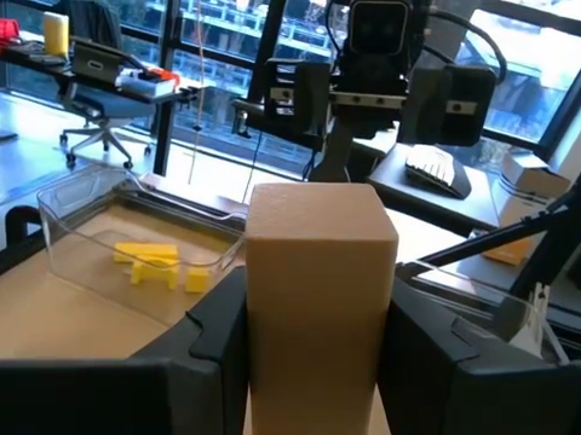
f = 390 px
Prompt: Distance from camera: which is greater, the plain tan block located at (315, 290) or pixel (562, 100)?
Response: pixel (562, 100)

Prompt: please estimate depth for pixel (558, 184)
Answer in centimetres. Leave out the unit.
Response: 297.0

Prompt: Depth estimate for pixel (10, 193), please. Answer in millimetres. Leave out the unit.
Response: 2326

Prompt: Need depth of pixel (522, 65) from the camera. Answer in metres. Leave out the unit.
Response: 3.197

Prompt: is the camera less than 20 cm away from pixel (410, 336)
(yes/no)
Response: Yes.

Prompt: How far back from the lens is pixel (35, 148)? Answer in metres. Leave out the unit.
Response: 3.036

